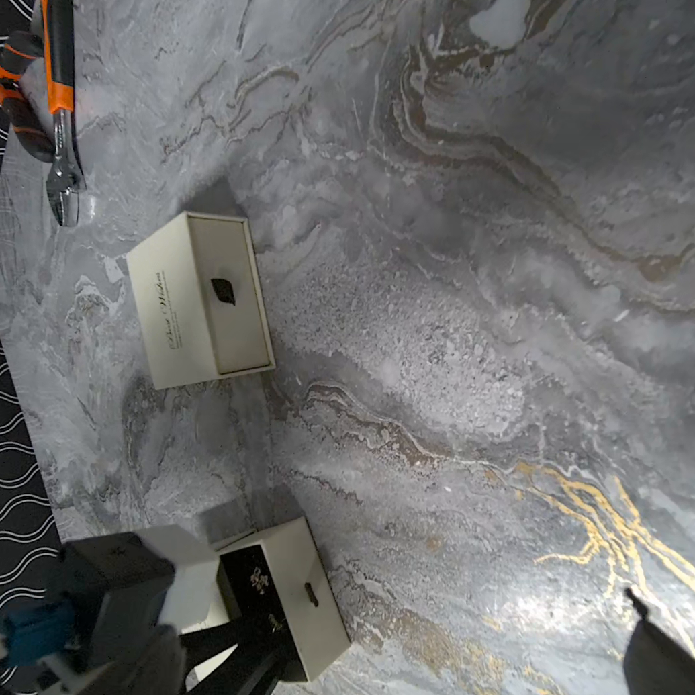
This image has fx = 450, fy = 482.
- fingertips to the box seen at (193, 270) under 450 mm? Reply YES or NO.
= YES
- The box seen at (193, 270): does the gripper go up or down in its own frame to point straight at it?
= up
